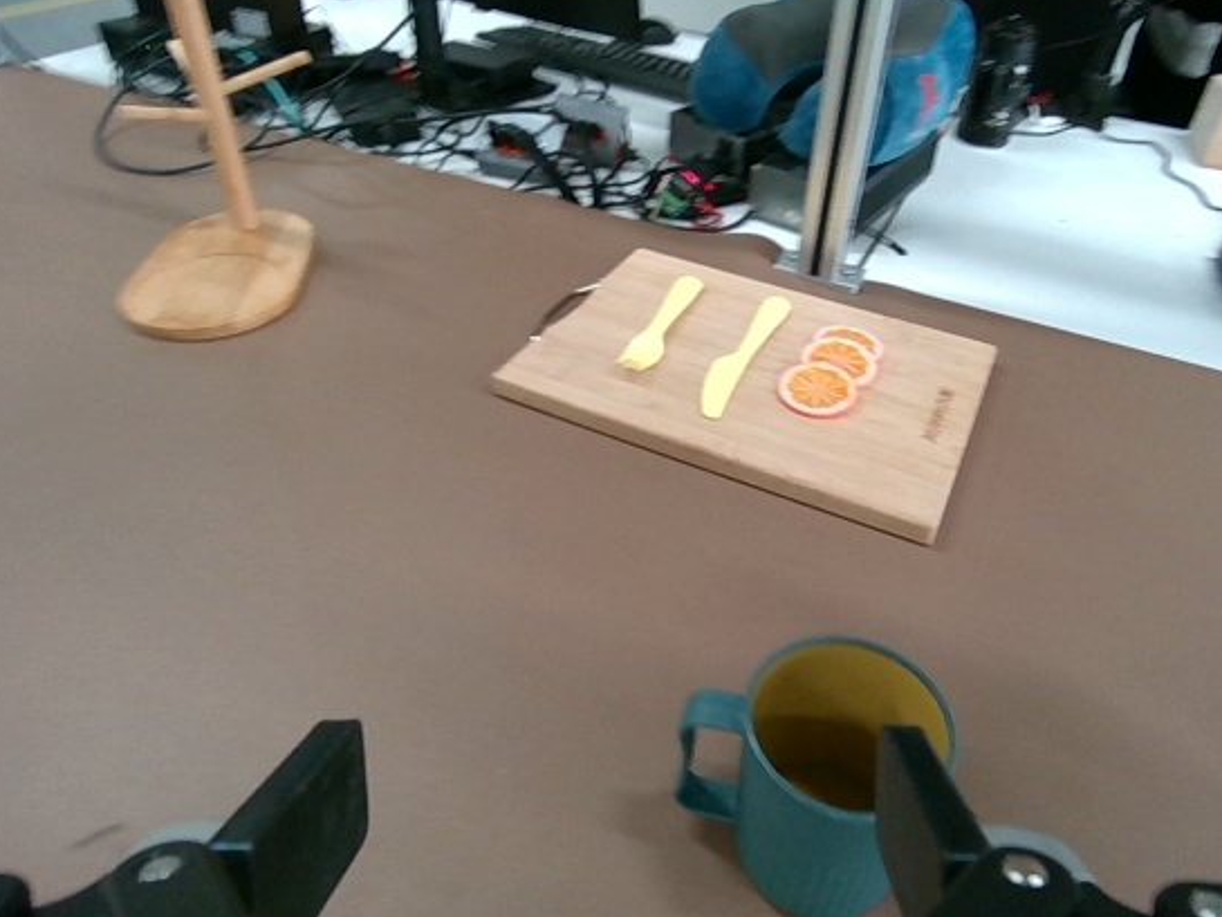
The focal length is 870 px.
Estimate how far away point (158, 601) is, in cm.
48.4
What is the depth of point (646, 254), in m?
0.796
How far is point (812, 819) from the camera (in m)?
0.314
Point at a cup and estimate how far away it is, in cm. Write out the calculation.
Location: (815, 709)
Edge pixels: (747, 874), (867, 643)
Size in the image = √((867 - 747)² + (874 - 643)²) = 260 px
Real size ≈ 11.4 cm
Depth = focal length · real size / size in the image = 870 · 11.4 / 260 = 38.1 cm
